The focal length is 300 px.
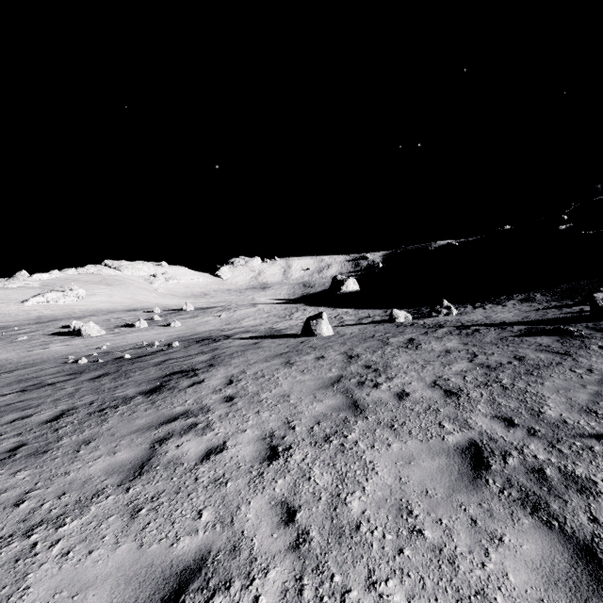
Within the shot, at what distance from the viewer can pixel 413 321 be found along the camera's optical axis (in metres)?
18.3

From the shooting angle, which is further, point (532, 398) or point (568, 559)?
point (532, 398)

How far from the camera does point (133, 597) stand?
283 centimetres

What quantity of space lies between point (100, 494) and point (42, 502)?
0.75m

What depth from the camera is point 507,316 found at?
15.5 meters

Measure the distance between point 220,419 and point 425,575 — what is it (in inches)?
179

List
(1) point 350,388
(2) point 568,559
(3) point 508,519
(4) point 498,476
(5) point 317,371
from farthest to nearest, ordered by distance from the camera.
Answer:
(5) point 317,371, (1) point 350,388, (4) point 498,476, (3) point 508,519, (2) point 568,559

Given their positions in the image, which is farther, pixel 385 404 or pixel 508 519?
pixel 385 404

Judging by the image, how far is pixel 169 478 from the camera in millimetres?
4551

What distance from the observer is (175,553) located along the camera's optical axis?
128 inches

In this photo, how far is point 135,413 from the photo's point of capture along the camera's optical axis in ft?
23.3

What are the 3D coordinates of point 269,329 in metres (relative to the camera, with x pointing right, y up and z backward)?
(-2.38, -2.09, -22.72)

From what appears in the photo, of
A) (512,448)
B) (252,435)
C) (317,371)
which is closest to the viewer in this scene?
(512,448)

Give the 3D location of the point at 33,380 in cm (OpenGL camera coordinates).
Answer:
(-1034, -304, -1163)

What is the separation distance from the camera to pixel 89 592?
291 cm

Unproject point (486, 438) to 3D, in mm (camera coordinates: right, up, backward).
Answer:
(2991, -2215, -4871)

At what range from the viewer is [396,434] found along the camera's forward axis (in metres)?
5.21

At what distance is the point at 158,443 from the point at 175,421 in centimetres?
87

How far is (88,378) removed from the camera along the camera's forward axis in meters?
11.1

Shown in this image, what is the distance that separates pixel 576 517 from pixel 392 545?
2070 mm

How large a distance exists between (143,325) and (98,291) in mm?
54101

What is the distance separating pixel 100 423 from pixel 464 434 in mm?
7382

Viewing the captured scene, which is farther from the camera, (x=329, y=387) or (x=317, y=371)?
(x=317, y=371)
